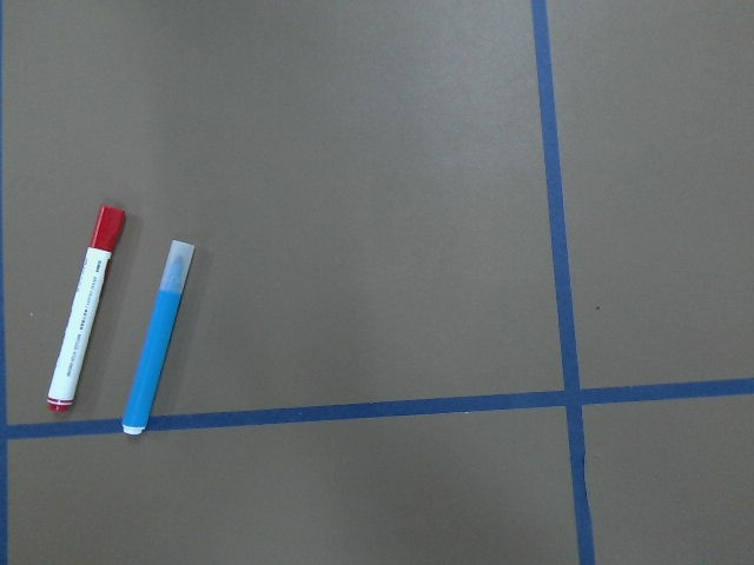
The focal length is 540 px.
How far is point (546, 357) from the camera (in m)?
0.36
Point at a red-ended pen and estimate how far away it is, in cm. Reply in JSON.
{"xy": [111, 218], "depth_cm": 37.7}
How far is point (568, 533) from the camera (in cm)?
34.9
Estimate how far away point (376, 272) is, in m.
0.37
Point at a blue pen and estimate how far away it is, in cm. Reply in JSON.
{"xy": [182, 252], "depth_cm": 37.2}
